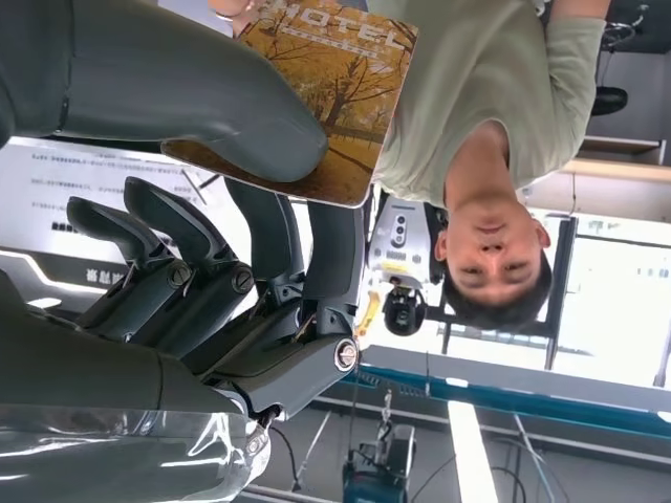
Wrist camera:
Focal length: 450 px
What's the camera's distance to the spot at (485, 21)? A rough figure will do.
0.72 meters
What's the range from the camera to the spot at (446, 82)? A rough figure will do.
0.73 meters
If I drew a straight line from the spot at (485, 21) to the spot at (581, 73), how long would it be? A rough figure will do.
0.18 meters
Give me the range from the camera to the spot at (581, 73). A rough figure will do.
0.71 meters
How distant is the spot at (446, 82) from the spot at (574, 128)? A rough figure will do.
0.23 meters
